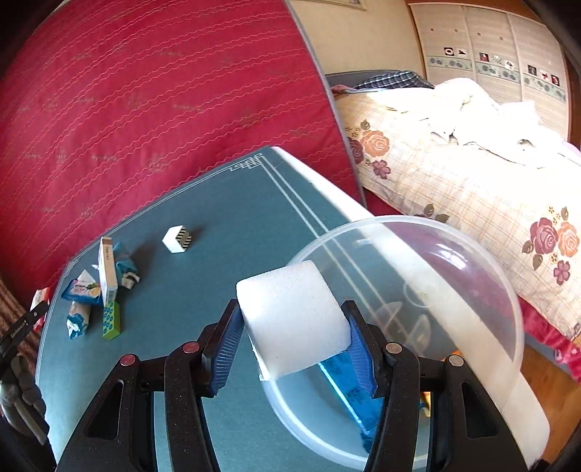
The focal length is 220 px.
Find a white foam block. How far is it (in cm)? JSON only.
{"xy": [294, 316], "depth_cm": 10.4}
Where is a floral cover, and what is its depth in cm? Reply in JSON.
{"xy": [472, 189], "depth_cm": 57.6}
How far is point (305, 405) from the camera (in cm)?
12.8
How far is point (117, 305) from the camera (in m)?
0.267
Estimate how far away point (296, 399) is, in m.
0.131
